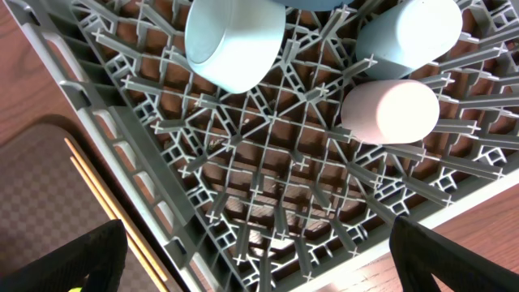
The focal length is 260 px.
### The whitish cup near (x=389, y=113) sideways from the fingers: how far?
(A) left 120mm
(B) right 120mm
B

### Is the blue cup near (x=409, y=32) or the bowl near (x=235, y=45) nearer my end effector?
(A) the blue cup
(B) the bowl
B

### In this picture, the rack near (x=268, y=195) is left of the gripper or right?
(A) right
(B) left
A

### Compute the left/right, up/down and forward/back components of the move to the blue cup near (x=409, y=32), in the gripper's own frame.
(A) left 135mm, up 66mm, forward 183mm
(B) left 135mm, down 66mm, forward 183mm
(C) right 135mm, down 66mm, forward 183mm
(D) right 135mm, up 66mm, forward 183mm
D

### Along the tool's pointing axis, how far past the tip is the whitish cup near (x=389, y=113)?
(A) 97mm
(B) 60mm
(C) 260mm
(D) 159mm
D

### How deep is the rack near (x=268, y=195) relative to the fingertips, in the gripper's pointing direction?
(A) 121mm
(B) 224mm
B

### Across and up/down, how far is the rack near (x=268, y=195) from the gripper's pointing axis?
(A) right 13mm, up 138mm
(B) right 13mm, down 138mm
B

